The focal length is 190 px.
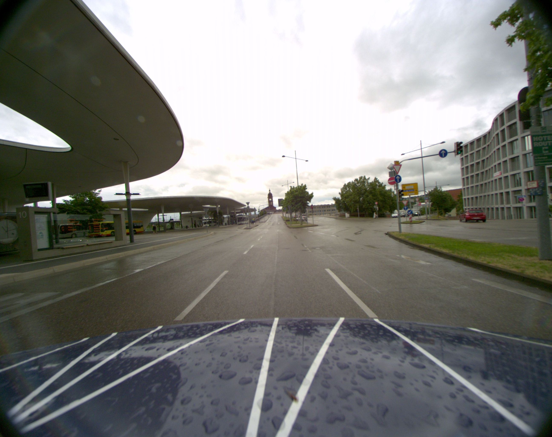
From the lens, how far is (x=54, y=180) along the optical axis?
66.7 feet

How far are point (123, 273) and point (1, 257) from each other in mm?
15100

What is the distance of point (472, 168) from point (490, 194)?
14.5m

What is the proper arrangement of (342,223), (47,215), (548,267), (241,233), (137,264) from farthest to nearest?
(342,223) > (241,233) > (47,215) > (137,264) > (548,267)

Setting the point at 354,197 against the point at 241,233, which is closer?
the point at 241,233

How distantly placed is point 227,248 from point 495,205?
71479 millimetres

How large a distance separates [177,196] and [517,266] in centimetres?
4746

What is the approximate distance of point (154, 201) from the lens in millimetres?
43735

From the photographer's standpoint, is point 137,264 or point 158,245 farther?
point 158,245

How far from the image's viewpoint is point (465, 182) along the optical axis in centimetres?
6972

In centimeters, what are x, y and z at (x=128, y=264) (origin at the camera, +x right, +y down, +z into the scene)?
(-631, 185, 824)

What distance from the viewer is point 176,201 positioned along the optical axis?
1780 inches

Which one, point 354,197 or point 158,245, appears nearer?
point 158,245

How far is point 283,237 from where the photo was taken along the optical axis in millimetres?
17544

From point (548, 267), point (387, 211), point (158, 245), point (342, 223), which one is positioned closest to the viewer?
point (548, 267)

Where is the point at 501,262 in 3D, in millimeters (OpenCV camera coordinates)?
(6733, 1262, 5818)

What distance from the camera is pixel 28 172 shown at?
1727 centimetres

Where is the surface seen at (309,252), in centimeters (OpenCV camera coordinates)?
(157, 154, 935)

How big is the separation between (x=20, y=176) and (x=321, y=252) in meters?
28.2

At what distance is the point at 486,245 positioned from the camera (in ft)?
27.5

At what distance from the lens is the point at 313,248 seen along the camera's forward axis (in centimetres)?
1045

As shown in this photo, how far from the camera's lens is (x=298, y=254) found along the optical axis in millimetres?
8990

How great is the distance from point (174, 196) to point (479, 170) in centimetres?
8804
